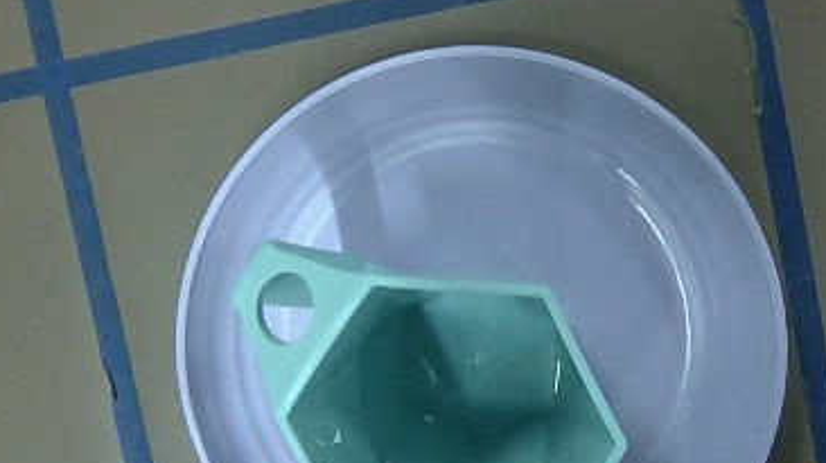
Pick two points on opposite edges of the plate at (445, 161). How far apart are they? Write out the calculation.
Physical size ≈ 20.4 cm
Edge pixels: (177, 347), (786, 347)
Apparent size = 786 - 177 = 609 px
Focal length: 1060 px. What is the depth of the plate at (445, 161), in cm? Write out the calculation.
Depth = focal length * physical size / apparent size = 1060 * 20.4 / 609 = 35.5 cm
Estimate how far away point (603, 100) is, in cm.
34.8
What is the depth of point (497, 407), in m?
0.371
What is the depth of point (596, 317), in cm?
36.5
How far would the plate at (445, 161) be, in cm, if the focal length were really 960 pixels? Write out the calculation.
Depth = focal length * physical size / apparent size = 960 * 20.4 / 609 = 32.2 cm
